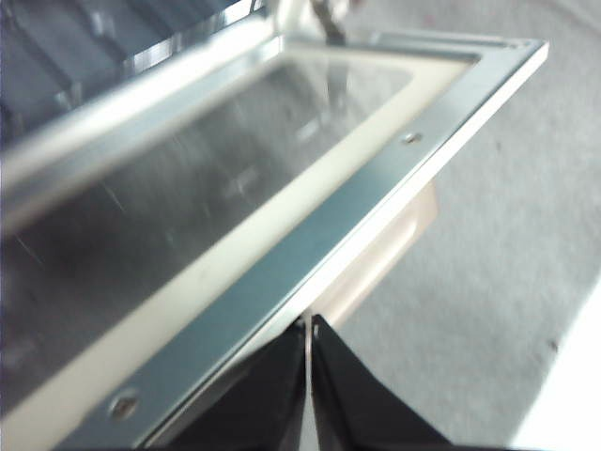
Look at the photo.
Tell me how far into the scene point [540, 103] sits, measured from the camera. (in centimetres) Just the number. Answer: 39.8
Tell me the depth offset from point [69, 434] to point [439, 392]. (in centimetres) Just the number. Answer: 17.8
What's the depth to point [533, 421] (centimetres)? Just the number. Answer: 28.6
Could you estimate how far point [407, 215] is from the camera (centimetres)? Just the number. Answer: 16.2
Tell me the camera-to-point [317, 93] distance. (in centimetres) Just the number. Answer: 22.9
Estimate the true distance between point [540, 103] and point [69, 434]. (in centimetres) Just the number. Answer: 43.6
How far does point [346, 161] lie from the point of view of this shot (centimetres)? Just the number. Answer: 15.4
